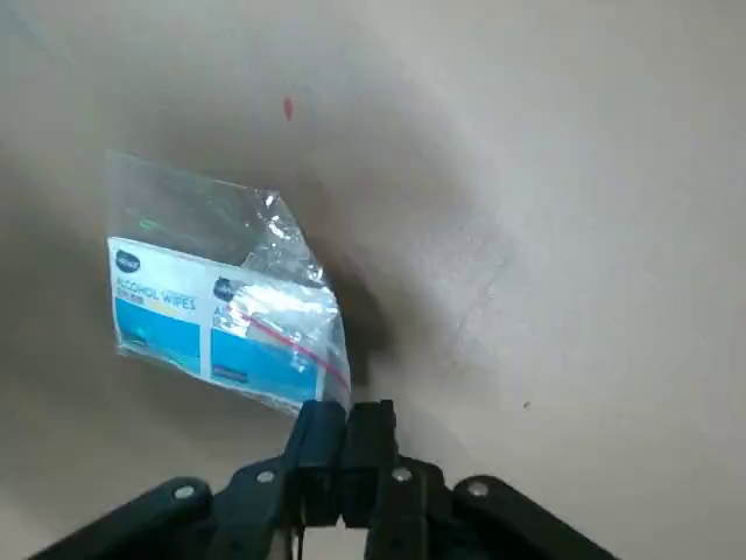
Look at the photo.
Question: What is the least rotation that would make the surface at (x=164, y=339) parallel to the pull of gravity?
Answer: 75°

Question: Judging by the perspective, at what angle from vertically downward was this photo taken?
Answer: 11°

